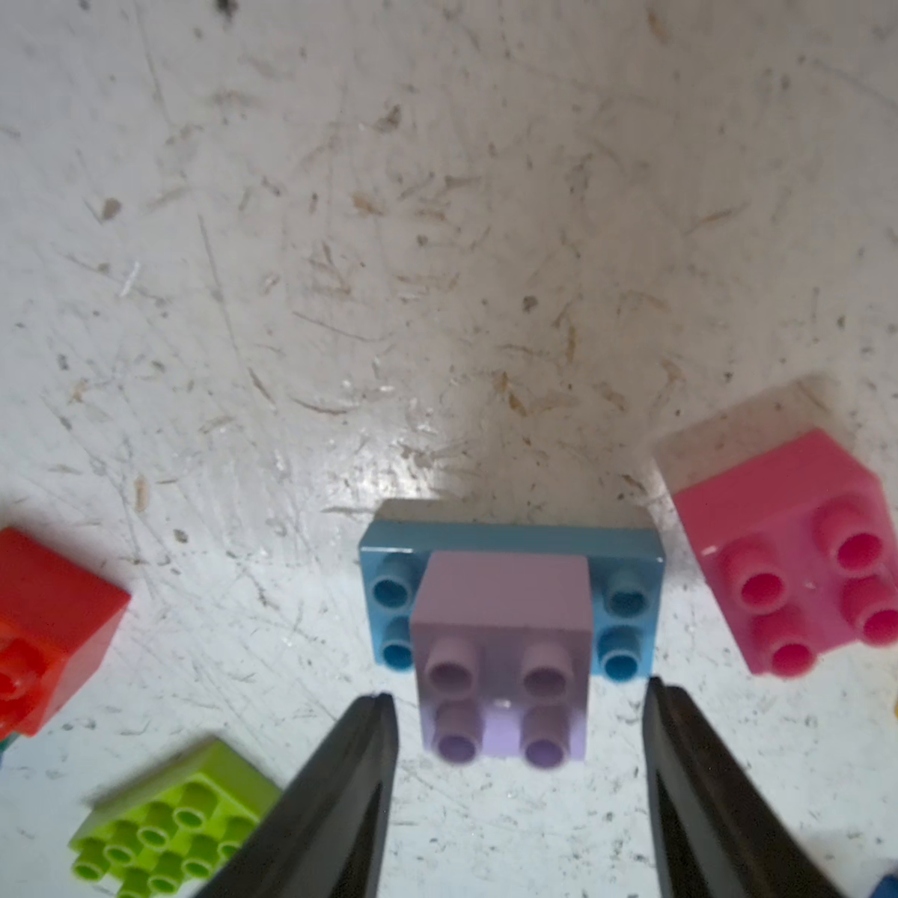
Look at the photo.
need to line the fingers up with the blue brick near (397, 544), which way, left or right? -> left
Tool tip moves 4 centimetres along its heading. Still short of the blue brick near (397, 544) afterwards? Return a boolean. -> False
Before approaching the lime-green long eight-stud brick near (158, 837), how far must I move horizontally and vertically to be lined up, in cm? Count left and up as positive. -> 10.0, -7.0
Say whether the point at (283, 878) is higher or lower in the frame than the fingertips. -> Lower
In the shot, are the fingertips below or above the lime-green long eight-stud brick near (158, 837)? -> Above
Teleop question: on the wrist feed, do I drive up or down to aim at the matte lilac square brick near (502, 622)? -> up
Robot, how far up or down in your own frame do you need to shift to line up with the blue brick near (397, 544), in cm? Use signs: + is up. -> 2.3
